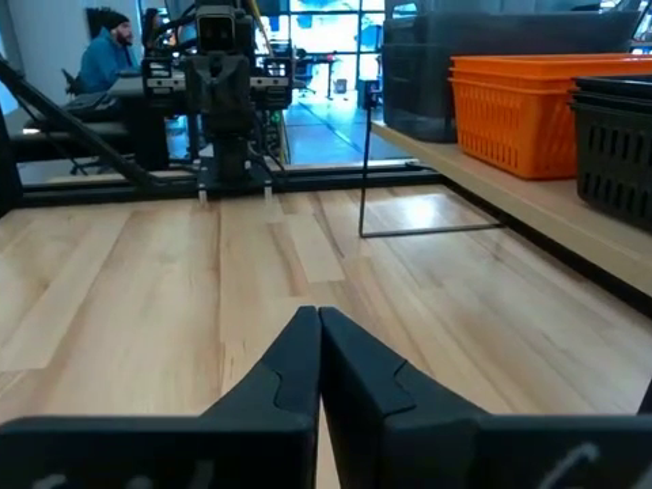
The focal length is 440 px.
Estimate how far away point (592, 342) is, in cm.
36.8
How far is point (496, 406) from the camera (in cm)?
30.6
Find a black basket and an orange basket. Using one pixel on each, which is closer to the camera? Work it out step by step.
Black basket: pixel (647, 154), depth ≈ 19.4 cm
Orange basket: pixel (511, 88), depth ≈ 27.6 cm
Compare the depths: 19.4 < 27.6
Closer: black basket
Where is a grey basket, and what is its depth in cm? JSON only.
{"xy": [429, 38], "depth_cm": 35.9}
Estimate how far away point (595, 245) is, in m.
0.204
